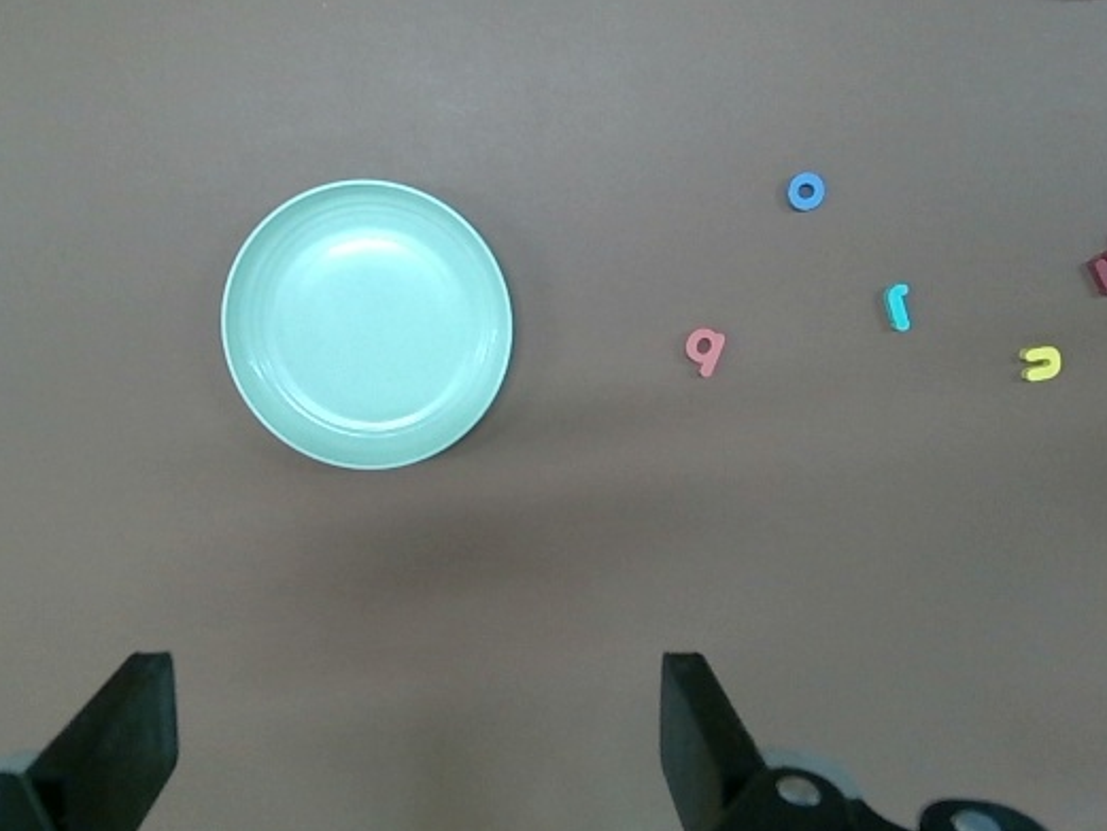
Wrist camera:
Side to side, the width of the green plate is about 19.5cm.
